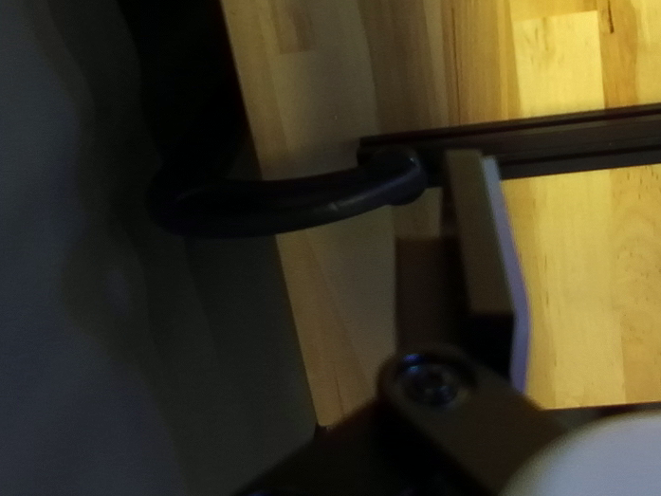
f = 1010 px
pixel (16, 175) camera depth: 18 inches
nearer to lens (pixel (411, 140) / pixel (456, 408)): Pixel (456, 408)
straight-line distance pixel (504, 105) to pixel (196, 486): 12 inches
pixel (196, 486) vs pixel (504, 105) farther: Pixel (196, 486)
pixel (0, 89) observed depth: 18 inches
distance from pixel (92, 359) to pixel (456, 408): 17 inches
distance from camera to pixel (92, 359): 20 inches
